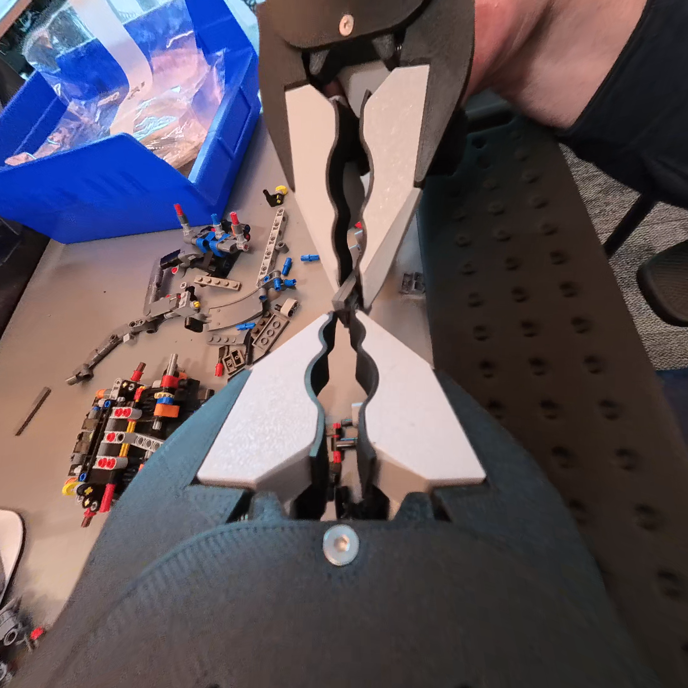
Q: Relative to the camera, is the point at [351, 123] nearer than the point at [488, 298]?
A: Yep.
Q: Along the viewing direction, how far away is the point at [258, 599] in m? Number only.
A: 0.043
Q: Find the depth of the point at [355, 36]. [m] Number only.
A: 0.110
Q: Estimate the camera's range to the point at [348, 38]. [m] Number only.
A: 0.112
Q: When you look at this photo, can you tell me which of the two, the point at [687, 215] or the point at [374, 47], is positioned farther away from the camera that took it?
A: point at [687, 215]
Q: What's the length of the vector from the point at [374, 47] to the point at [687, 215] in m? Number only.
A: 1.269
